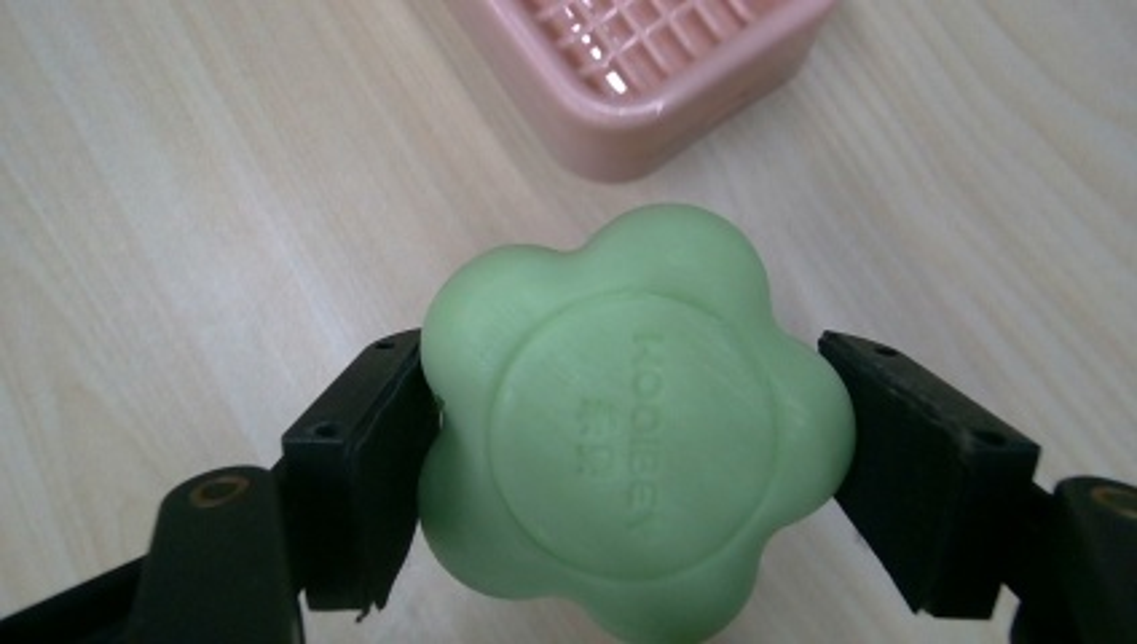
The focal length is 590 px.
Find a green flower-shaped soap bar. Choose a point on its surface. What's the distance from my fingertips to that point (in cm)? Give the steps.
Where the fingertips would meet: at (613, 355), depth ≈ 11.2 cm
Green flower-shaped soap bar: at (644, 438), depth ≈ 6.7 cm
Forward = object depth − fingertip depth = 6.7 − 11.2 = -4.5 cm
Right of the fingertips ≈ 0.0 cm
Down from the fingertips ≈ 0.7 cm
Straight-line distance = √(forward² + right² + down²) = √((-4.5)² + 0.0² + 0.7²) = 4.6 cm
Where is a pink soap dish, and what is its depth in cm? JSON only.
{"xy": [626, 73], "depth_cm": 14.5}
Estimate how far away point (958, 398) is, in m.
0.07
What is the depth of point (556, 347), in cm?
6.7
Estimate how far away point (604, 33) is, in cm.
15.1
